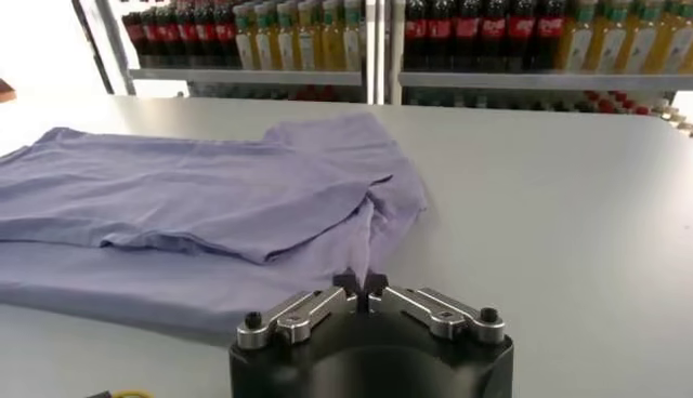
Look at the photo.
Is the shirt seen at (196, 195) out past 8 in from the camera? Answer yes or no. Yes.
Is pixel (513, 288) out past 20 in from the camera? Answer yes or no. No.
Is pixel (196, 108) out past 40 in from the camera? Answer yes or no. No.
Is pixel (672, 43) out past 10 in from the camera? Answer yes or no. Yes.
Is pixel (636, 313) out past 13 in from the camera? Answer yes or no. No.
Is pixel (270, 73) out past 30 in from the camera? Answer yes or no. Yes.
